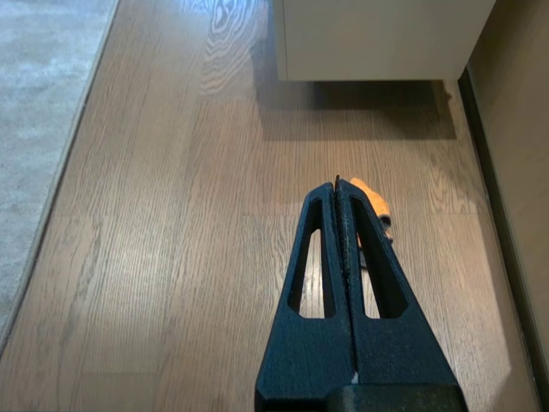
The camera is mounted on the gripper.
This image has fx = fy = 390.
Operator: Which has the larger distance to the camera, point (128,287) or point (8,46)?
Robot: point (8,46)
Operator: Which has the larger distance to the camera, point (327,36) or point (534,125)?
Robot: point (327,36)
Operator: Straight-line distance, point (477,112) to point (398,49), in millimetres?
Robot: 240
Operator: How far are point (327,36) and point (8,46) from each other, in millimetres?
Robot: 880
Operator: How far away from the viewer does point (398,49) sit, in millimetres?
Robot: 731
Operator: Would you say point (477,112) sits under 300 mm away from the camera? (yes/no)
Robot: No.
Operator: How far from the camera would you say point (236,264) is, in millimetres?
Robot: 748
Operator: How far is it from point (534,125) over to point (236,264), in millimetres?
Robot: 580
